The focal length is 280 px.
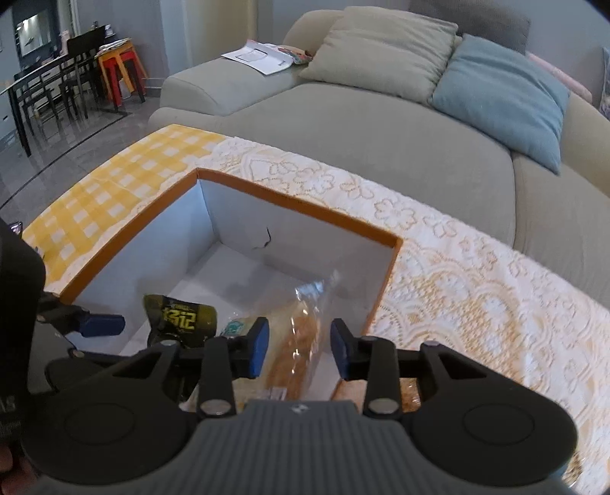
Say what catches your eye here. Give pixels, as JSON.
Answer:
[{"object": "bread", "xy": [301, 343]}, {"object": "lace-covered bench", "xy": [476, 274]}]

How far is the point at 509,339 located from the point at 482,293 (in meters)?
0.071

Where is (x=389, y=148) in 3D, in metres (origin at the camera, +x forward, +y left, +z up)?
(0.530, -0.179, 0.220)

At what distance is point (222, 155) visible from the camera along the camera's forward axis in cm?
49.2

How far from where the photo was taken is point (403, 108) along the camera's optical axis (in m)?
0.654

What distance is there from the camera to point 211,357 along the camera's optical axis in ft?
0.260

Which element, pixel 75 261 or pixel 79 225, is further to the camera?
pixel 79 225

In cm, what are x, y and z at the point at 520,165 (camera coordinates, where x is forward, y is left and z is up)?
(54.5, -56.6, 23.6)

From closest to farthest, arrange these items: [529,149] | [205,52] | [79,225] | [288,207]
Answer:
[288,207] < [79,225] < [529,149] < [205,52]

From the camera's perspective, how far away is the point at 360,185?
440 mm

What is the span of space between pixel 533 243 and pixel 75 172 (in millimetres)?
2037

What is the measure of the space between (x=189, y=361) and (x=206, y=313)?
0.154 metres

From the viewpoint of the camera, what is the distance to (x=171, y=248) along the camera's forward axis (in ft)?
0.922

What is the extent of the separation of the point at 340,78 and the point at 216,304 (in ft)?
2.565

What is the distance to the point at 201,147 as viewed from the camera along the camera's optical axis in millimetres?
517

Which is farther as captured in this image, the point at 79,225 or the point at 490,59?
the point at 490,59

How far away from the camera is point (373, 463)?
3.9 cm

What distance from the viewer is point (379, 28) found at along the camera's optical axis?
693mm
